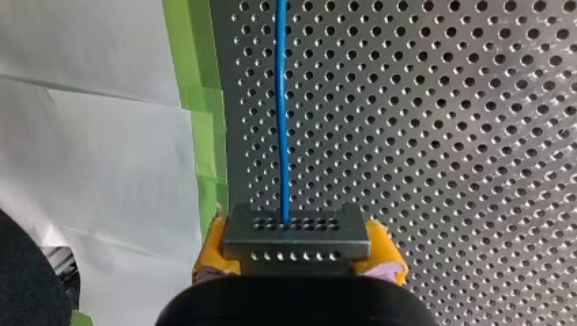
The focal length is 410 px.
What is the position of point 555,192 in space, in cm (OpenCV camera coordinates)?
(23.9, 1.6, 37.1)

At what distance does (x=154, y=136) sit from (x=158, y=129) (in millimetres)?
13

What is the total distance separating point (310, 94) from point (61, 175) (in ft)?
1.300

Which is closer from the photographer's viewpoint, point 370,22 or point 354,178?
point 370,22

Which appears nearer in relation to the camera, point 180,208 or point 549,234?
point 549,234

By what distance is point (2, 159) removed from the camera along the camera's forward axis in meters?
0.601

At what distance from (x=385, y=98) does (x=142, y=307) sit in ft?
1.691

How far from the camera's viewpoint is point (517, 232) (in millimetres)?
400

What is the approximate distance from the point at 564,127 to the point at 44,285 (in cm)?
73.3

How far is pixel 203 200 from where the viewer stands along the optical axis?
50.3cm

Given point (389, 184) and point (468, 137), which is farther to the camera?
point (389, 184)

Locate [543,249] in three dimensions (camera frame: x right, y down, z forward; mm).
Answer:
(246, 73, 400)

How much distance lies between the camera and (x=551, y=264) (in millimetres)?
405

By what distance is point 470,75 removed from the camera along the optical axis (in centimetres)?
34.6

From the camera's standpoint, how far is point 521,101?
0.344 meters

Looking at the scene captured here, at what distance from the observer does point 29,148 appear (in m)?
0.571

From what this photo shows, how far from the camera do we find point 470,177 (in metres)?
0.387
